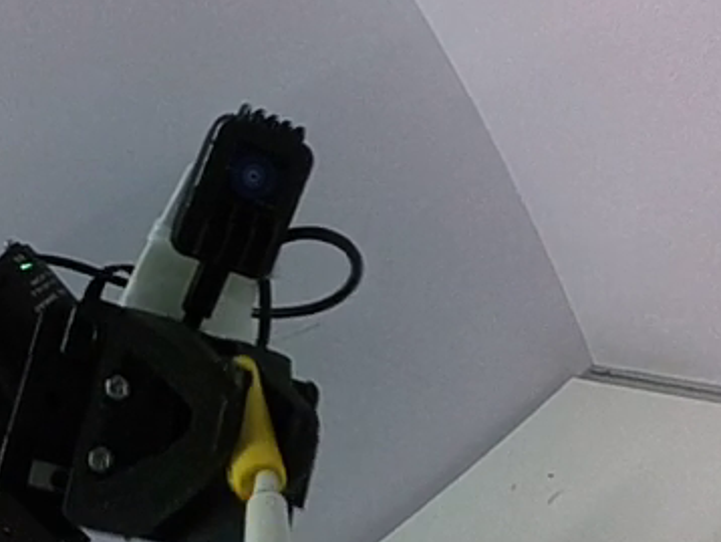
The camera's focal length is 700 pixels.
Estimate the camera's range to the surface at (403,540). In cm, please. Close to 74.2 cm.
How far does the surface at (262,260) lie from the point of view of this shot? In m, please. Close to 0.252 m.
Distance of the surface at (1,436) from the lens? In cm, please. 27.9 cm.
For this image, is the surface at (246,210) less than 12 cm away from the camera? no
